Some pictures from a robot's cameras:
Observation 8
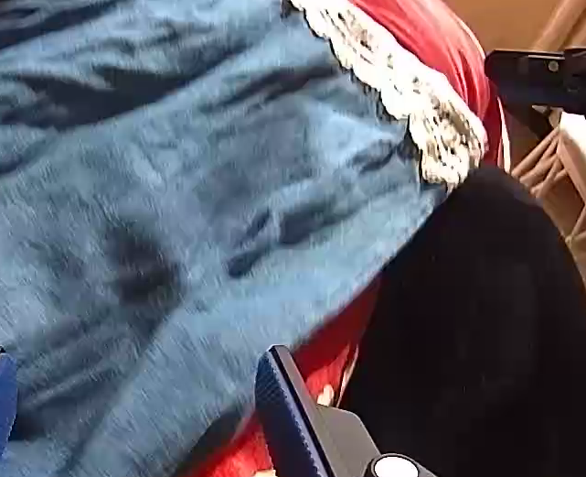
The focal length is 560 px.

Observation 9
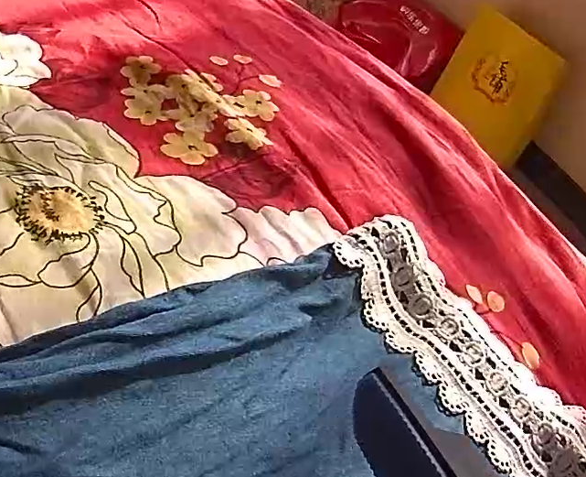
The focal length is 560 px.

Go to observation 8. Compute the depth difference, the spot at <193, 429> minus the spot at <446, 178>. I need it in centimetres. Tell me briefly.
Depth difference is -12.2 cm.

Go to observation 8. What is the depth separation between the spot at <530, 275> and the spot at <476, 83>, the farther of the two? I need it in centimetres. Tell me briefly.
16.4 cm farther.

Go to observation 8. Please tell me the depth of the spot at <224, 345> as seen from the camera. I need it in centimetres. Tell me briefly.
It's 16.2 cm away.

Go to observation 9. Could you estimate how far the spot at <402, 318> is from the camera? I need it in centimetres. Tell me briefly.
Depth: 27.8 cm.

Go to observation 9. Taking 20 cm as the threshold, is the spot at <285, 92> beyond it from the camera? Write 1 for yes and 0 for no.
1

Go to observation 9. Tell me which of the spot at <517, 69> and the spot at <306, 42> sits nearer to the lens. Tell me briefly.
The spot at <306, 42>.

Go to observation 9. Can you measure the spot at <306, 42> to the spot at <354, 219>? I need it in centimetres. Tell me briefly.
Estimated: 19.2 cm.

